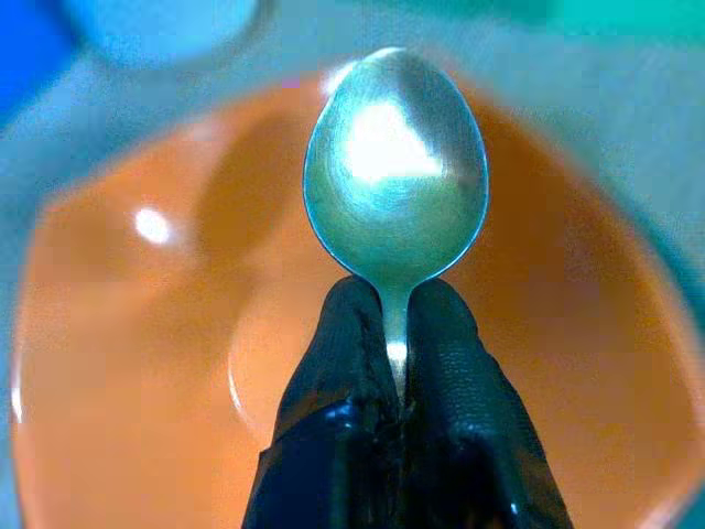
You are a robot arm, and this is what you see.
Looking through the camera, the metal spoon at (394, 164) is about 11.6cm away.
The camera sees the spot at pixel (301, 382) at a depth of 7.0cm.
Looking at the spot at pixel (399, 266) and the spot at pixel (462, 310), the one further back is the spot at pixel (399, 266).
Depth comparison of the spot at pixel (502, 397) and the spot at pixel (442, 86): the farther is the spot at pixel (442, 86).
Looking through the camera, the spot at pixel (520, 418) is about 6.3cm away.
